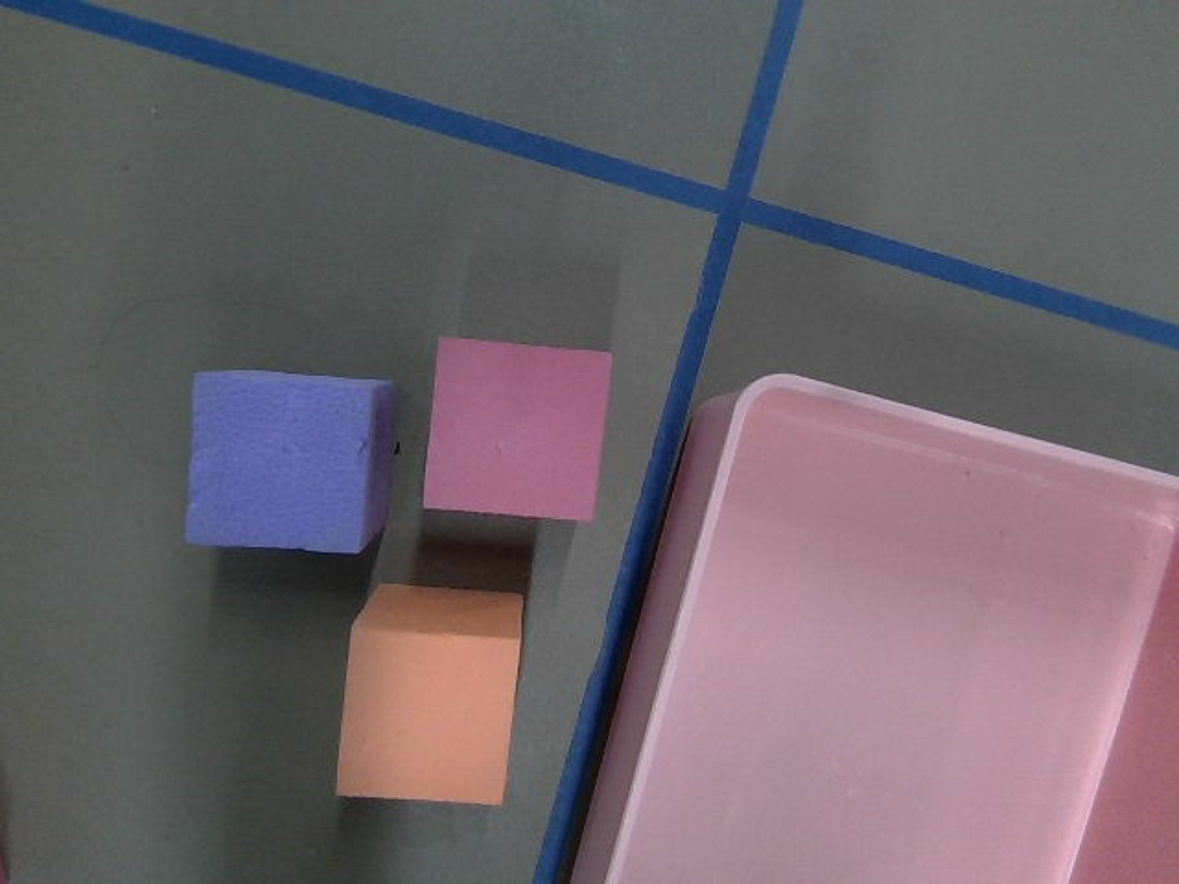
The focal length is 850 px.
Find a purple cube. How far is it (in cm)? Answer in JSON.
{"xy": [291, 463], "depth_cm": 28.9}
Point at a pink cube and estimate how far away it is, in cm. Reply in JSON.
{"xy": [518, 428], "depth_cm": 29.4}
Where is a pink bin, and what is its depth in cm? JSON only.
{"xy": [883, 643], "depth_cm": 37.2}
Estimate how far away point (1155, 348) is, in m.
0.374
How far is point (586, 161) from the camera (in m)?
0.346
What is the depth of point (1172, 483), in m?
0.269
